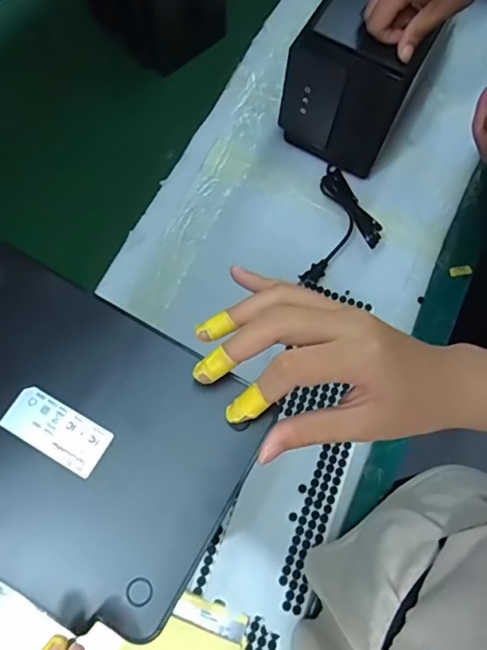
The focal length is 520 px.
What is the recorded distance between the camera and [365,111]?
24.69 inches

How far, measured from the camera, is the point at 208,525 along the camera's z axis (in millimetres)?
256

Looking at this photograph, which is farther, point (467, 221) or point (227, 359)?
point (467, 221)

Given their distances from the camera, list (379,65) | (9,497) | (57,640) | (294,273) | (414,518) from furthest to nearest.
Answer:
(294,273)
(379,65)
(414,518)
(9,497)
(57,640)

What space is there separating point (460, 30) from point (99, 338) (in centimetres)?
81.2

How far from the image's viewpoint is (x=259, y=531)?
58.0cm

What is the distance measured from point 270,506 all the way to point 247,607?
105 millimetres

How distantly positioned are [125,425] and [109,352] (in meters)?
0.040

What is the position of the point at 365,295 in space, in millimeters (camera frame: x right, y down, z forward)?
(159, -39, 674)

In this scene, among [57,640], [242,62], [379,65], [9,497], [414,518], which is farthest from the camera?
[242,62]

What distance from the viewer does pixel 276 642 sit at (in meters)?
0.545

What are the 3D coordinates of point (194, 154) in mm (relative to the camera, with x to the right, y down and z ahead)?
(-68, -235, 717)

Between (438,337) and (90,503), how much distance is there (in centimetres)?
52.5

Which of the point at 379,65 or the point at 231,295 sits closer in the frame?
the point at 379,65

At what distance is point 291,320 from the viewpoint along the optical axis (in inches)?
10.12

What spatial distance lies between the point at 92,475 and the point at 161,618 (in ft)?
0.244

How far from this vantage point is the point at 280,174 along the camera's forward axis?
2.382 feet

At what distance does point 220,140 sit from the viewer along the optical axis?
729mm

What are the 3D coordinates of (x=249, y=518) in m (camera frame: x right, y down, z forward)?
(0.007, 0.218, 0.583)

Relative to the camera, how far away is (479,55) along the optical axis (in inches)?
31.90

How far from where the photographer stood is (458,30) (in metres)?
0.804

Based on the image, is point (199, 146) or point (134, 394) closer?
point (134, 394)

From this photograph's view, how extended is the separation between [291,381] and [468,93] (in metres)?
0.746
